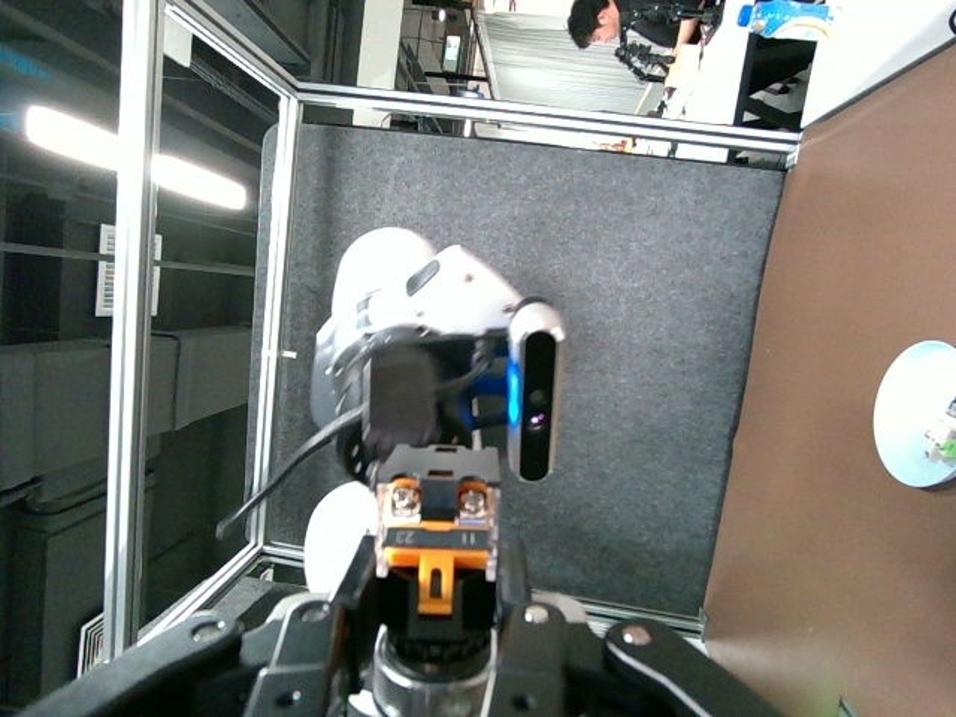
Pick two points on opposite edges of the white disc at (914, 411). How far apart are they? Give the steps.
Real size ≈ 18.2 cm
Endpoints: (914, 345), (914, 486)
Size in the image = 486 - 345 = 141 px
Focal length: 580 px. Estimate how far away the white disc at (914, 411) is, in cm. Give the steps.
Distance = focal length * real size / size in the image = 580 * 18.2 / 141 = 74.9 cm
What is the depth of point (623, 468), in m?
1.460
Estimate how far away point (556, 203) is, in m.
1.418
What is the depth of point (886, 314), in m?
0.856
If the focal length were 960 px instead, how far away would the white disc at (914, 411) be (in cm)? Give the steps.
Distance = focal length * real size / size in the image = 960 * 18.2 / 141 = 123.9 cm
